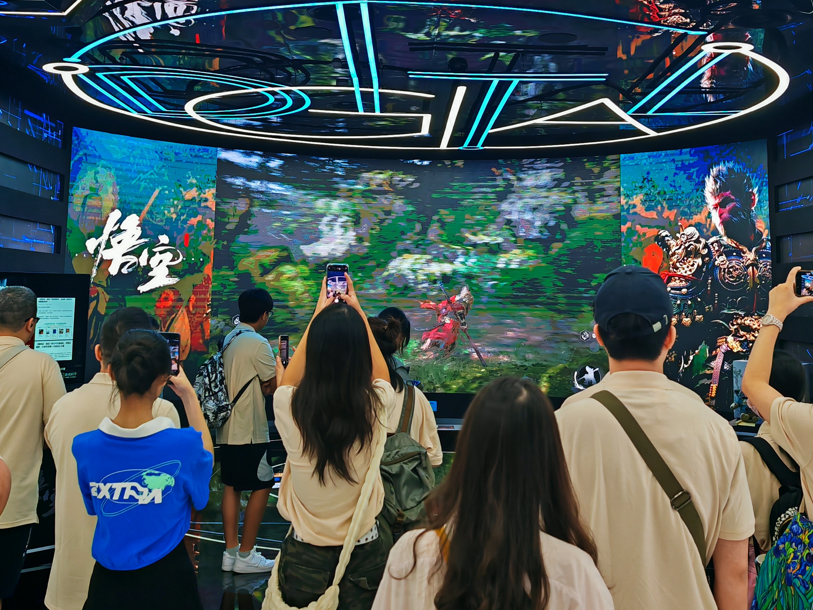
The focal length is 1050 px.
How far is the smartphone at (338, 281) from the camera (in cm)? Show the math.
Opposite edges: (334, 263), (334, 298)
Physical size across the view: about 11.8 cm
Size in the image = 298 - 263 = 35 px
Distance from the camera = focal length * physical size / size in the image = 1050 * 11.8 / 35 = 354.0 cm
